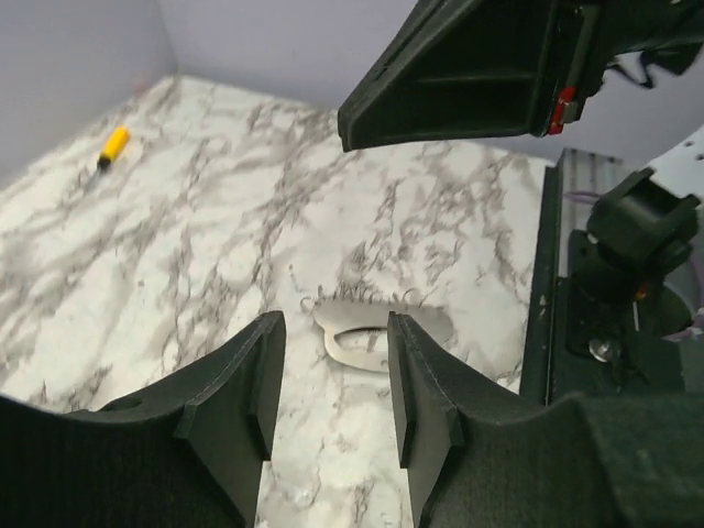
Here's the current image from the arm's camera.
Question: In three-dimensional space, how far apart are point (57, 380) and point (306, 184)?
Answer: roughly 14.9 inches

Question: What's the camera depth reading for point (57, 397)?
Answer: 15.3 inches or so.

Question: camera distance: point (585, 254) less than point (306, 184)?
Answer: yes

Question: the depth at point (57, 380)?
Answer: About 15.7 inches from the camera.

